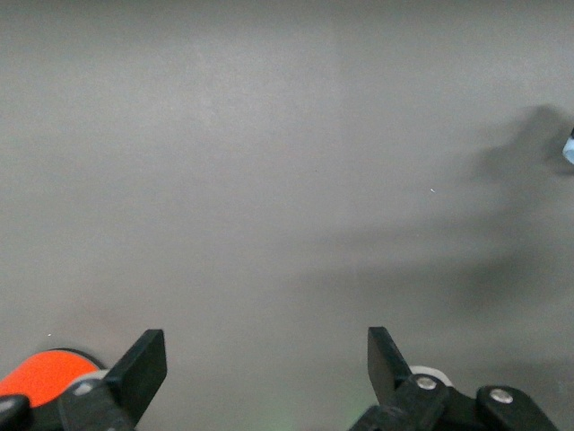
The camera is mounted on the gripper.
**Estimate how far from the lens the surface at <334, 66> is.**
53 cm.

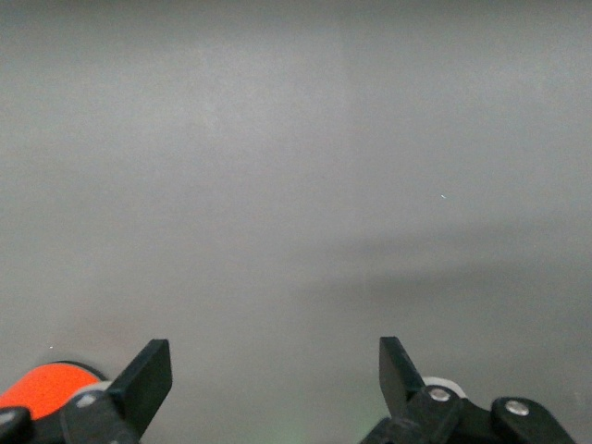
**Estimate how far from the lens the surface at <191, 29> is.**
53 cm.

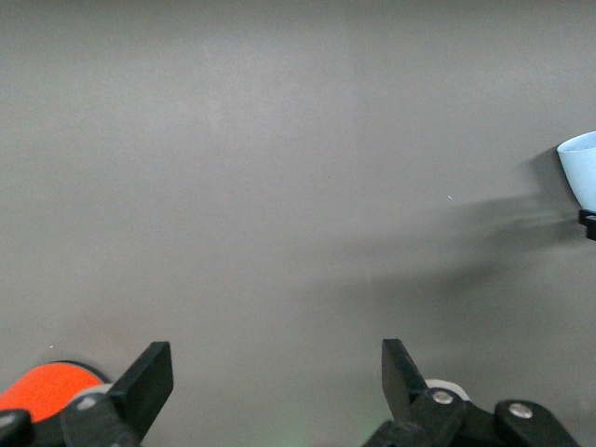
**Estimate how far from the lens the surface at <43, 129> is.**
56 cm.

